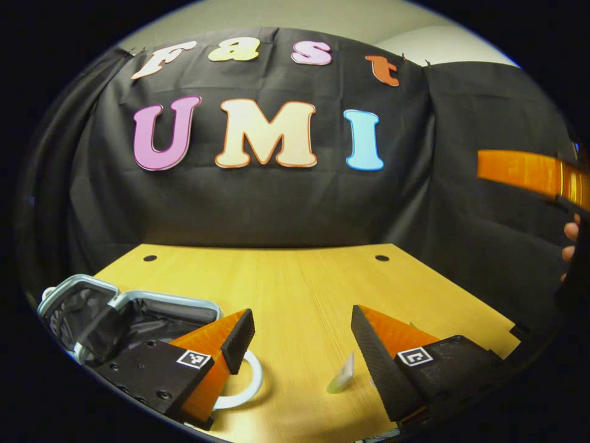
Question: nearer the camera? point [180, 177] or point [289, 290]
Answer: point [289, 290]

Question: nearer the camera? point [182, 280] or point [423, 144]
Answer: point [182, 280]

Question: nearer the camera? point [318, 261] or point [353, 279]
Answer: point [353, 279]

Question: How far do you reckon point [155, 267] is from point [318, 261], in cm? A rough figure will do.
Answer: 52

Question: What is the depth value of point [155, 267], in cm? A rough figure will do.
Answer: 48

